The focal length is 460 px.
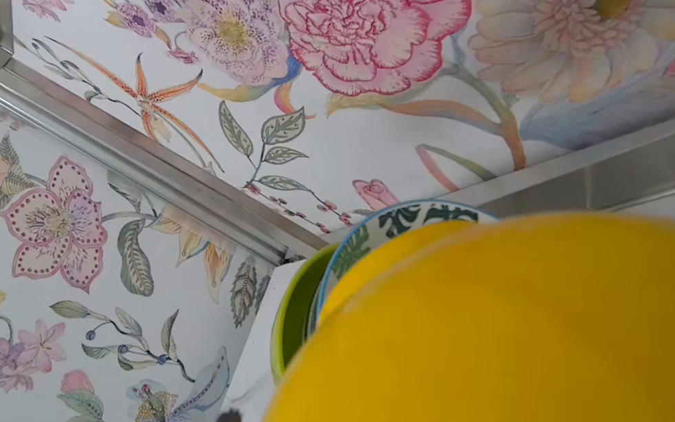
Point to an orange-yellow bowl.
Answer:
(578, 410)

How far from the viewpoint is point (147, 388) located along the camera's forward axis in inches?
24.58

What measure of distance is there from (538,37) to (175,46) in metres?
0.302

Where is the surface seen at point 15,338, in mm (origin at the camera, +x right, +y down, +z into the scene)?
(-421, 156, 547)

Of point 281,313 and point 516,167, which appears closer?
point 281,313

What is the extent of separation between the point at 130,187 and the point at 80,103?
0.455 feet

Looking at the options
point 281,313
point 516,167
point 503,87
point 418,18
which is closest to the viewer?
point 281,313

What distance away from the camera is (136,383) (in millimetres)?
617

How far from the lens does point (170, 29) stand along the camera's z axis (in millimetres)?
394

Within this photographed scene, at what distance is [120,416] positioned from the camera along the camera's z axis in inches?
23.64

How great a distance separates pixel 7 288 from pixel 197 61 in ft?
1.316

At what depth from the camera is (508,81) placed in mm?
332

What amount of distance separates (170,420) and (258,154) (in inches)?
15.05

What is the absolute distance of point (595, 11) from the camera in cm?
27.5

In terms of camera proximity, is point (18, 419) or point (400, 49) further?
point (18, 419)

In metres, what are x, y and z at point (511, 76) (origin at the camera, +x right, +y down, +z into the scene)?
(0.112, -0.086, 0.328)

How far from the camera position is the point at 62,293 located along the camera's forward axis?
584 mm

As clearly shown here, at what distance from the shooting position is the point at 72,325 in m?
0.585
